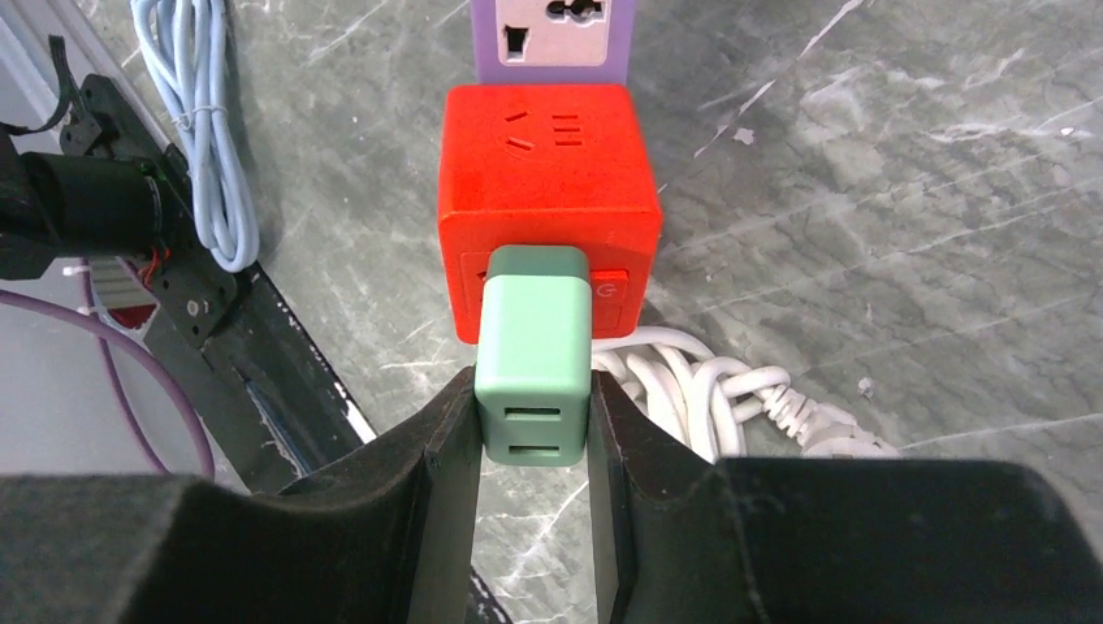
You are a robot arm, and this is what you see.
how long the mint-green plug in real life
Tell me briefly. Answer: I make the mint-green plug about 5.4 centimeters.
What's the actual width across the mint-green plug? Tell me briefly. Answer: Probably around 2.5 centimeters.
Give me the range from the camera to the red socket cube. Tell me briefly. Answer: About 15.1 centimeters from the camera.
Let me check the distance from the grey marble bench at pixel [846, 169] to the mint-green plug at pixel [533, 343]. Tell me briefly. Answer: My estimate is 16.2 centimeters.
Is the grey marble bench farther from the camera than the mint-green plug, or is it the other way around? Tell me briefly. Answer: the grey marble bench
